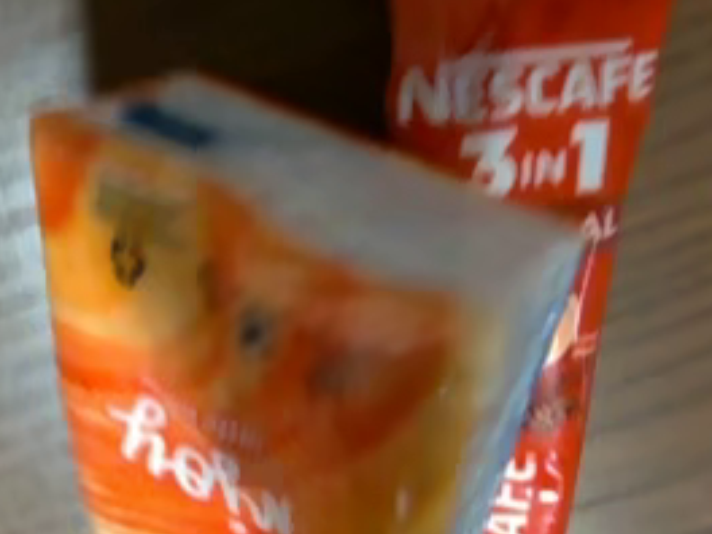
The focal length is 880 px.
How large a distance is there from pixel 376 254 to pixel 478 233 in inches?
0.43

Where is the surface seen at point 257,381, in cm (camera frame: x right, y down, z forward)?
(-0.9, 1.0, 7.8)

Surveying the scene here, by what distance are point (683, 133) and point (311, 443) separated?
6.9cm

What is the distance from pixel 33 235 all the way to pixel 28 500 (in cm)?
5.0

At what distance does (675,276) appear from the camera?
128mm

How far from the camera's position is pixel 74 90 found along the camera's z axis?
0.104 m

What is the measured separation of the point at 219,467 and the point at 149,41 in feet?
0.163

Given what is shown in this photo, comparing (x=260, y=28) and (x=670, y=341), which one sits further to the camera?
(x=670, y=341)

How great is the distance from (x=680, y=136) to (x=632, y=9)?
0.029m

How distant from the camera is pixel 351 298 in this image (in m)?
0.074

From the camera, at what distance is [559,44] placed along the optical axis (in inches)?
3.61

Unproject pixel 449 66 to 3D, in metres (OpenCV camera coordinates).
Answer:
(0.010, -0.021, 0.093)

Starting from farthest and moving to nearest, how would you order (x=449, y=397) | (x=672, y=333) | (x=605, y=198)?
(x=672, y=333) → (x=605, y=198) → (x=449, y=397)

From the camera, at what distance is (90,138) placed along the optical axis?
8.4 cm

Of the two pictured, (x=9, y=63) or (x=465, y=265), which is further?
(x=9, y=63)

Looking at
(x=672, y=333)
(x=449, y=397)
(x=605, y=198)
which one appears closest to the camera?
(x=449, y=397)

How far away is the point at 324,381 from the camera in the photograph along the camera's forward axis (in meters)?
0.075

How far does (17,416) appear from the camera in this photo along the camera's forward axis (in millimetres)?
130

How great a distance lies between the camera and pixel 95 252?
8.5cm

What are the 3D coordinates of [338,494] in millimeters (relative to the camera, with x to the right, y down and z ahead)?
(-2, 20, 76)

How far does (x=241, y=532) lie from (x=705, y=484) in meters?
0.103

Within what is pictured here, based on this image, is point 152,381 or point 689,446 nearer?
point 152,381

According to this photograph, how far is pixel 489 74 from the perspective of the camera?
0.092 meters
